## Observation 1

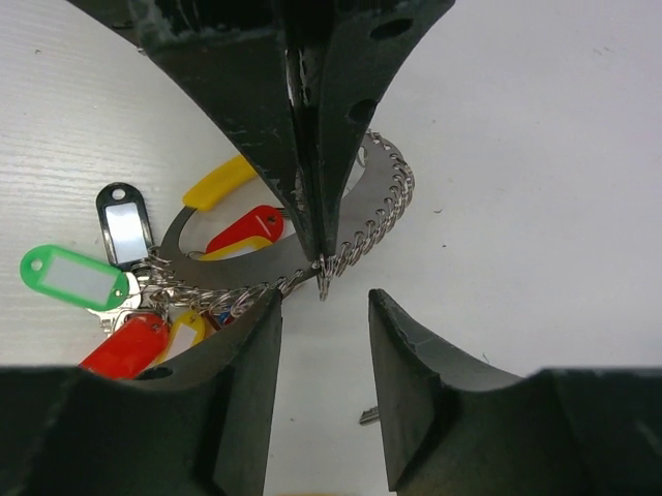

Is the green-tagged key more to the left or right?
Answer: Left
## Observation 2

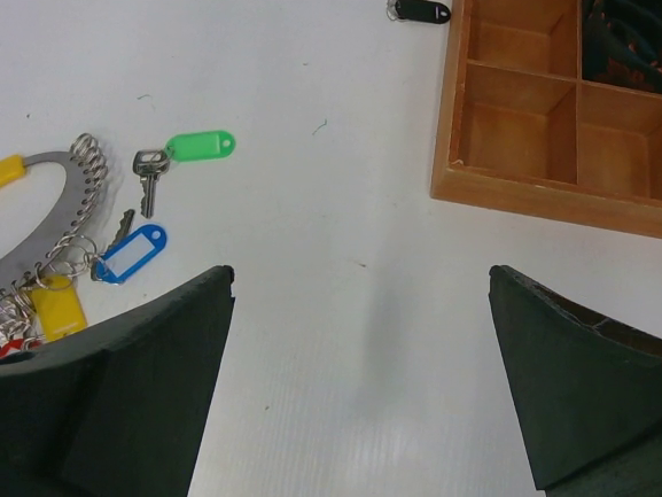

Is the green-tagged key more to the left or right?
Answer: Left
